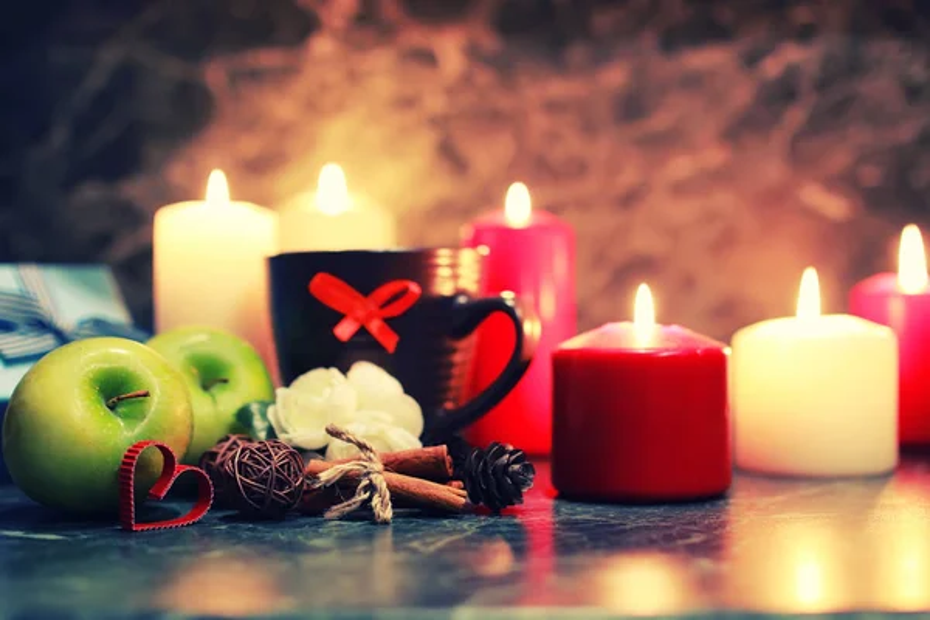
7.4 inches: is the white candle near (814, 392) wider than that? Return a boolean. false
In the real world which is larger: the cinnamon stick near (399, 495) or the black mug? the black mug
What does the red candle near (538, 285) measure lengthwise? 5.4 inches
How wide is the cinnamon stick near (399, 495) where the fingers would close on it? 0.5 inches
